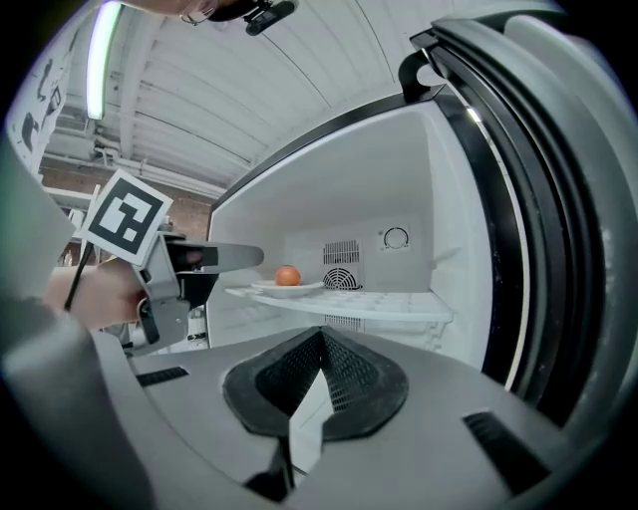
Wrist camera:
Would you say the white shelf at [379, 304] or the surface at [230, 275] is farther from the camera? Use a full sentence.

Of the white shelf at [379, 304] and the surface at [230, 275], the one with the larger depth is the surface at [230, 275].

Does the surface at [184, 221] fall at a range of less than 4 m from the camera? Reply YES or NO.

YES

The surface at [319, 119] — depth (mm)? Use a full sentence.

Looking through the camera, the surface at [319, 119] is about 1321 mm away.

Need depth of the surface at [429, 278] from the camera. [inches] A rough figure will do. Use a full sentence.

In this image, the depth of the surface at [429, 278] is roughly 9 in.

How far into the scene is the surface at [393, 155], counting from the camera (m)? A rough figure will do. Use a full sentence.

The z-distance from the camera to the surface at [393, 155] is 0.12 m.

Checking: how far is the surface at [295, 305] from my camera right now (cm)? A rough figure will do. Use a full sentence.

The surface at [295, 305] appears at a camera distance of 16 cm.

